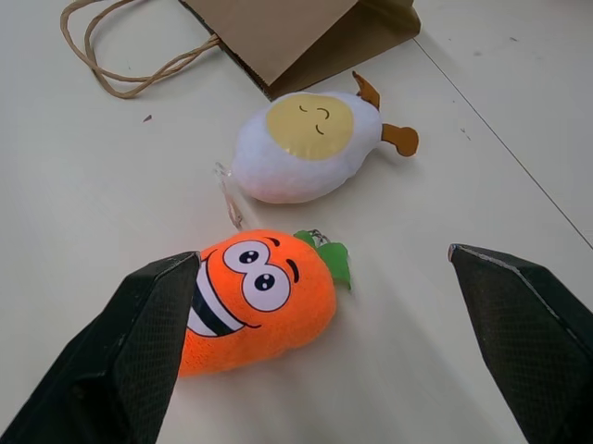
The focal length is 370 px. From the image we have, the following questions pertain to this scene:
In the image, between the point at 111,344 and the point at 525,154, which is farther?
the point at 525,154

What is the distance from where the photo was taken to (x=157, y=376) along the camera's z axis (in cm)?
7.3

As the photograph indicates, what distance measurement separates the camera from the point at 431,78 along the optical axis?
10.86 inches

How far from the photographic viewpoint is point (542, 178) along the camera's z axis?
0.251 m

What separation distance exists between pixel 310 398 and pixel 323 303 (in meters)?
0.047

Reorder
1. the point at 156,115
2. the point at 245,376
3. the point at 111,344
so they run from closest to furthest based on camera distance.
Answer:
the point at 111,344
the point at 245,376
the point at 156,115

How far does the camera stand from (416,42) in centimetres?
29.0

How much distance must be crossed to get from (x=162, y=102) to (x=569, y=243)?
0.933 feet

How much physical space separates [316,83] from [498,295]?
0.741ft

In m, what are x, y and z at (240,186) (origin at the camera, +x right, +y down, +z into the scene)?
(-0.032, -0.022, 0.228)

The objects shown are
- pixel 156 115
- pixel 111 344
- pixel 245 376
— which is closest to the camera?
pixel 111 344

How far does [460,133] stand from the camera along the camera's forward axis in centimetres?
25.7

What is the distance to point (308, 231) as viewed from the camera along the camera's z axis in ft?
0.690

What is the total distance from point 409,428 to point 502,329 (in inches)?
4.67

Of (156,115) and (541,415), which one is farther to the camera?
(156,115)

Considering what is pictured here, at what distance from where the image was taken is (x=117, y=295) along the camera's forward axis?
7.1 cm

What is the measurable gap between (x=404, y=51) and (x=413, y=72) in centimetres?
2.2

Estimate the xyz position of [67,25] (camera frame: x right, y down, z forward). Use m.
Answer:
(-0.165, -0.145, 0.265)

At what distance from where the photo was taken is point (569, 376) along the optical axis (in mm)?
61

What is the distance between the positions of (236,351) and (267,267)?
0.122 feet

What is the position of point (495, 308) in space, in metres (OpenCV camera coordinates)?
(0.046, 0.020, 0.082)

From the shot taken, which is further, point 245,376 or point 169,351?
point 245,376

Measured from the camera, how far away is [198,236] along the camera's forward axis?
0.699ft
